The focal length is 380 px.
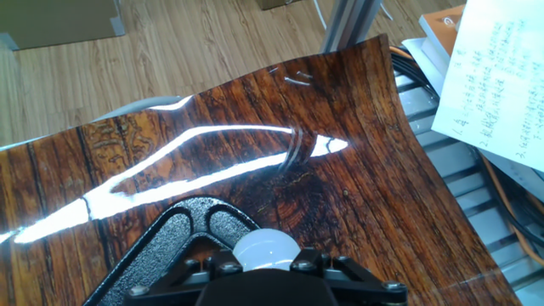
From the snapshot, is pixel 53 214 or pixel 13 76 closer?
pixel 53 214

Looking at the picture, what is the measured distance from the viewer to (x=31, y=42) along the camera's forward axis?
4.655 feet

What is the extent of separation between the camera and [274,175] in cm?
39.9

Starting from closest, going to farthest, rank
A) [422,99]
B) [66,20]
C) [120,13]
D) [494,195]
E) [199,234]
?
[199,234], [494,195], [422,99], [66,20], [120,13]

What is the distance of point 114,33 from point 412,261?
4.766ft

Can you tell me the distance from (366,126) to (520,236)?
0.192m

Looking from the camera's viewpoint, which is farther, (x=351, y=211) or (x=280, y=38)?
(x=280, y=38)

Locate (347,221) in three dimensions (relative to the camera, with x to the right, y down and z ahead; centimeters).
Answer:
(7.3, 7.2, 38.7)

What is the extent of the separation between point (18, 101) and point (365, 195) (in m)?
1.385

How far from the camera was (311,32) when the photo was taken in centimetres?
163.4

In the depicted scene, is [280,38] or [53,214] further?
[280,38]

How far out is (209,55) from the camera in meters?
1.515

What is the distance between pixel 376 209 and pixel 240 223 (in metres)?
0.141

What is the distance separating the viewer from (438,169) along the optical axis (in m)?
0.425

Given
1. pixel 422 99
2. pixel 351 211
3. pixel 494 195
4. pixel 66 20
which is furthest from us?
pixel 66 20

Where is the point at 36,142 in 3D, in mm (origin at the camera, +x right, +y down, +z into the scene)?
(-231, -7, 376)

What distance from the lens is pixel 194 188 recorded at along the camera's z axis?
1.263 ft

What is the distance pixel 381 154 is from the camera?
42.3 cm

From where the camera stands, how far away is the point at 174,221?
1.171 feet

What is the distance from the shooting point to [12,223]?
35.2 centimetres

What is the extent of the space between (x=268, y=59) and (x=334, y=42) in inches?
46.84

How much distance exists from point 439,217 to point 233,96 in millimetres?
253

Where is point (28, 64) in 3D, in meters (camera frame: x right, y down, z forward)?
(-0.902, -0.313, 1.414)
